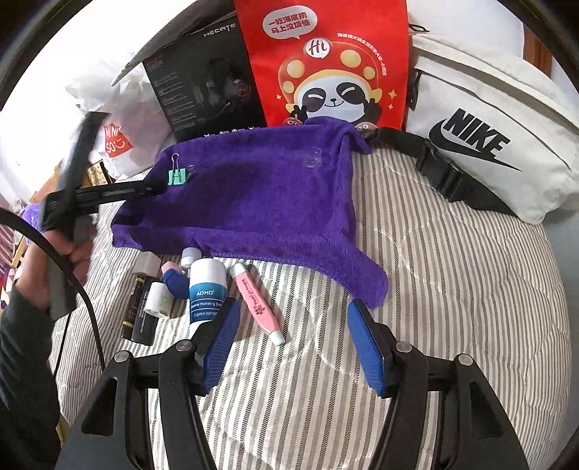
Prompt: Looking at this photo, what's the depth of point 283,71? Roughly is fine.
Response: Point 283,71 sits about 25 cm away.

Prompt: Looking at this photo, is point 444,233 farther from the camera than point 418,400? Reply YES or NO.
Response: YES.

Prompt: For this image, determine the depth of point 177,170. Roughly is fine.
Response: Approximately 31 cm.

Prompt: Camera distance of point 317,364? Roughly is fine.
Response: 16 cm.

